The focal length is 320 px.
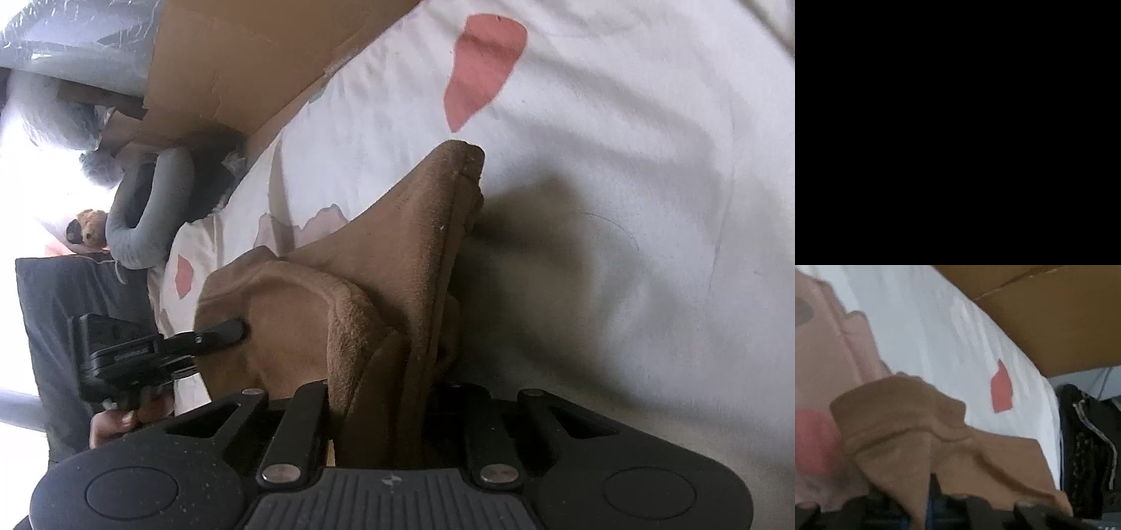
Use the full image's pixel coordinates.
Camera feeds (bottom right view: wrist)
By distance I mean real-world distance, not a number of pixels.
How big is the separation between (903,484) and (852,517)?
2.8 cm

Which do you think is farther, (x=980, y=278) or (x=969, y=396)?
(x=980, y=278)

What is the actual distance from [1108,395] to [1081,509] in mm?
241

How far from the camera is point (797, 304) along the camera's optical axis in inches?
6.28

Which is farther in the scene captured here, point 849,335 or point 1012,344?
point 1012,344

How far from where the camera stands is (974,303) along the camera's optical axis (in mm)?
373

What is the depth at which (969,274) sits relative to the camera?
358 millimetres

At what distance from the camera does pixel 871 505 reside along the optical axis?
96 mm

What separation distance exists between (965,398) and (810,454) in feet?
0.53

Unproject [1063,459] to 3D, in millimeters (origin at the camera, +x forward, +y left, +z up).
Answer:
(455, -165, -93)

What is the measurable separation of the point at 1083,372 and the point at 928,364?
36.0 cm

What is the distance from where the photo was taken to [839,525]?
0.08 metres

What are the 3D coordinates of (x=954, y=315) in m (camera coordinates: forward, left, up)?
(0.318, 0.003, 0.085)

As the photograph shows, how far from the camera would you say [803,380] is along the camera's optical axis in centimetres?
14.9

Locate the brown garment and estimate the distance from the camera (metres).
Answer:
[916, 431], 0.122 metres

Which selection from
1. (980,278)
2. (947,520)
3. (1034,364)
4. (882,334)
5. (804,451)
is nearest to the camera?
(947,520)

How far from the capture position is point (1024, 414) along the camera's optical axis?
15.06 inches

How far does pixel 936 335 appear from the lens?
0.28 m
